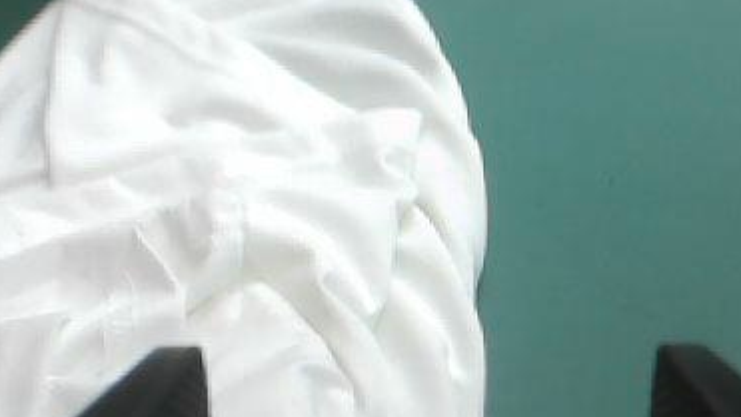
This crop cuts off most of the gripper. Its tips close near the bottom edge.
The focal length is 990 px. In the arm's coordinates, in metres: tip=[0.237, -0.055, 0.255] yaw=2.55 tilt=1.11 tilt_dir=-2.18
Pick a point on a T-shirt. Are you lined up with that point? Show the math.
T-shirt: pixel (238, 184)
Going straight down, the gripper lands: below the picture
Gap right in the picture ≈ -0.068 m
Gap up in the picture ≈ 0.193 m
Picture right, in the arm's axes = (cos(yaw), sin(yaw)) = (cos(2.55), sin(2.55)) = (-0.830, 0.558)
Picture up, in the arm's axes = (-sin(yaw), cos(yaw)) = (-0.558, -0.830)
Move = gap right * picture right + gap up * picture up = -0.068 * (-0.830, 0.558) + 0.193 * (-0.558, -0.830) = (-0.051, -0.198) m
Goal = tip + move = (0.237, -0.055) + (-0.051, -0.198) = (0.186, -0.253) m
Distance to move = sqrt((-0.051)^2 + (-0.198)^2) = 0.204 m
Lined up (within 0.02 m)? 0.204 >= 0.02, so no
